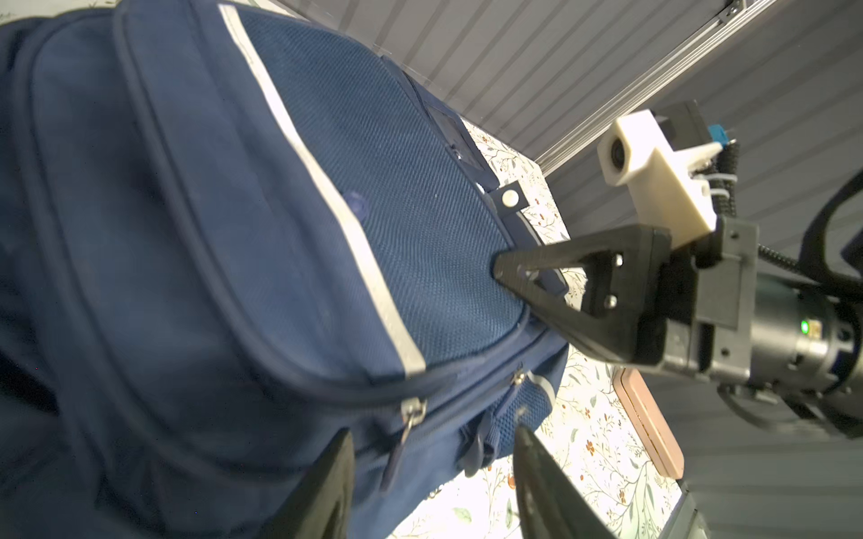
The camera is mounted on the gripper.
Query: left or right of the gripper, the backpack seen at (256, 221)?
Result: left
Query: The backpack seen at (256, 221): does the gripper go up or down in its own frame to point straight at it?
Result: up
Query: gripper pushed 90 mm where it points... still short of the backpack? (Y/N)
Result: N
